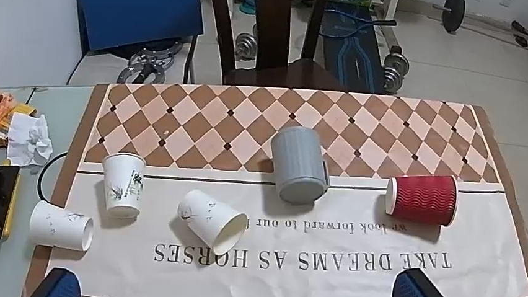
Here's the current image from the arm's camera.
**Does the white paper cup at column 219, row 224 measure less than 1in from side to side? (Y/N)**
N.

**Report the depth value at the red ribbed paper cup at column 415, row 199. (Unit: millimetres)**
528mm.

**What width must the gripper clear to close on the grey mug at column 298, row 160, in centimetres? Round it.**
8cm.

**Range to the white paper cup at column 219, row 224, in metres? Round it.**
0.50m.

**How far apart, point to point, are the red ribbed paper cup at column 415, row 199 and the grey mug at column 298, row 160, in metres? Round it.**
0.19m.

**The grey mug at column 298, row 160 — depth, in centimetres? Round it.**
56cm.

